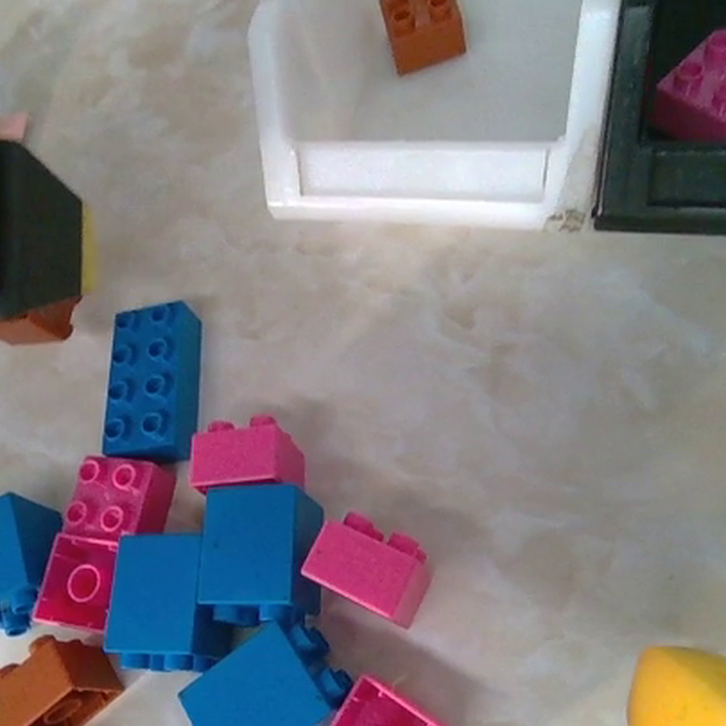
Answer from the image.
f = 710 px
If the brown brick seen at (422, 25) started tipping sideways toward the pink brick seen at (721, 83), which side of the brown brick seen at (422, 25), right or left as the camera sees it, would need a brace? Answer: right
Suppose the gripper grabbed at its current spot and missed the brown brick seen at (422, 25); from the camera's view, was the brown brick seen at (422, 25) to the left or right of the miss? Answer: right
